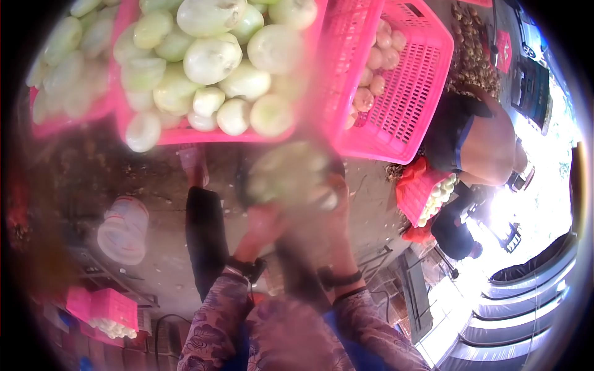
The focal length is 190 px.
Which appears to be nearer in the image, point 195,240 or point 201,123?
point 201,123

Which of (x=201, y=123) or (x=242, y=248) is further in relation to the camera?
(x=242, y=248)

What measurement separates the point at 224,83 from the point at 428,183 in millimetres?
1340

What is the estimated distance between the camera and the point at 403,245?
2.301m

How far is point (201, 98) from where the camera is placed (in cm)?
24.2

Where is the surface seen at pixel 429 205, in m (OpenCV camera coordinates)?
(1.050, 0.125, 1.206)

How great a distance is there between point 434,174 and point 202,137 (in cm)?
136.9

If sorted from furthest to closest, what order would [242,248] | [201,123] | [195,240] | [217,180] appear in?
[217,180] → [195,240] → [242,248] → [201,123]

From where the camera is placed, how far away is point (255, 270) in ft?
1.422

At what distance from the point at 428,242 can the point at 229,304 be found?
2943 mm

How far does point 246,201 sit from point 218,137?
260 mm

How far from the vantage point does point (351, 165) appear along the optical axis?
1.087m

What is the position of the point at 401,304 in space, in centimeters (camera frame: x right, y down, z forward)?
(161.5, 173.1, 214.5)

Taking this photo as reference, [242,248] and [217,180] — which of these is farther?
[217,180]

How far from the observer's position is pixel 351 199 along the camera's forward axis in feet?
4.115

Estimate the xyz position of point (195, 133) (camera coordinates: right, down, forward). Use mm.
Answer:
(-192, -109, 323)

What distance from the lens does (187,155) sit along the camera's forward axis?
2.143 ft

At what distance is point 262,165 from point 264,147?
0.170 feet

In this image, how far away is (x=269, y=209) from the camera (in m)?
0.445

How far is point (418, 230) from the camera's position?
1.730 meters

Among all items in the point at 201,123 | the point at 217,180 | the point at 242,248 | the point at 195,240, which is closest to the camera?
the point at 201,123

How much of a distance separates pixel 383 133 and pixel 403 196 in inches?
36.71

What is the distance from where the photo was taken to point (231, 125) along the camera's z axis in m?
0.302
